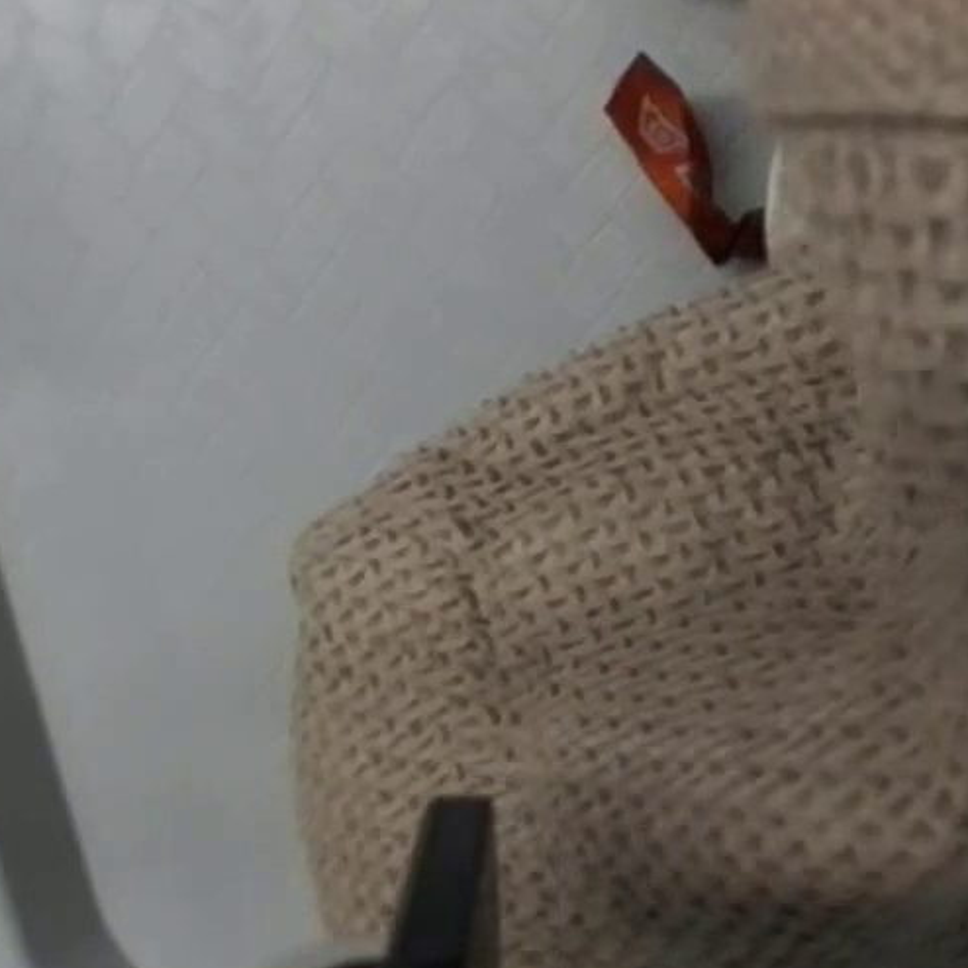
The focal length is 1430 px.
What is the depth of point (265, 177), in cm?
23.6
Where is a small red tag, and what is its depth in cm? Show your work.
Position in the image: (671, 153)
Edges: (624, 71), (743, 260)
Size in pixels = √((743 − 624)² + (260 − 71)²) = 223 px
Real size ≈ 3.5 cm
Distance from the camera = focal length × real size / size in pixels = 1430 × 3.5 / 223 = 22.4 cm
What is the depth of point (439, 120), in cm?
23.1
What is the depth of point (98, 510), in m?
0.257
